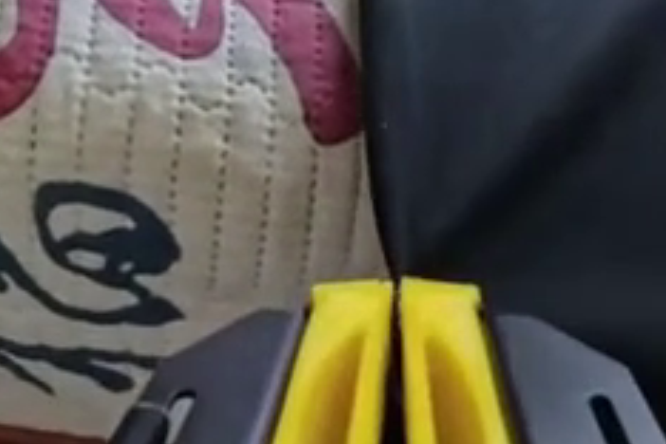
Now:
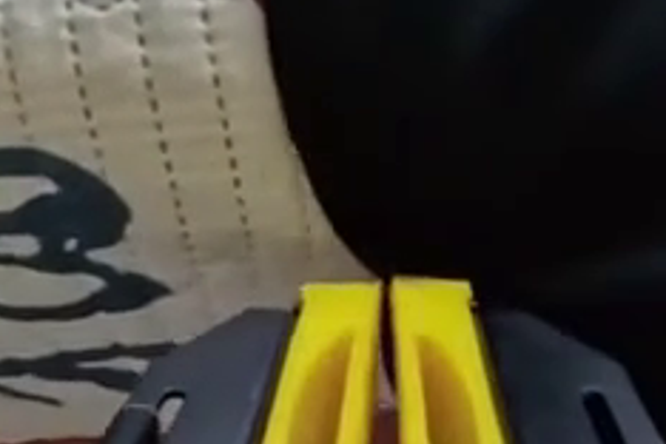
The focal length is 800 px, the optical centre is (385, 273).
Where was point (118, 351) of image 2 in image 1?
[126, 357]
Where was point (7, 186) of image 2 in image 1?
[98, 215]
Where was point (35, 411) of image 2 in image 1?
[24, 394]
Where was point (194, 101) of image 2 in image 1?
[249, 190]
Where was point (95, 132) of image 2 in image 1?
[174, 194]
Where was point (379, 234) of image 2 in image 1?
hidden
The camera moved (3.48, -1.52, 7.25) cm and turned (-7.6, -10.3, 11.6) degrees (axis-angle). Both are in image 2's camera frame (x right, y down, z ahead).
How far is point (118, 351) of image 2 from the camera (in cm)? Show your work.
In image 1: (126, 357)
Lens distortion: too large to triangulate
Estimated depth ≈ 20.5 cm
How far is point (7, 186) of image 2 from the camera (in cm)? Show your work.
In image 1: (98, 215)
Lens distortion: too large to triangulate
Estimated depth ≈ 16.2 cm
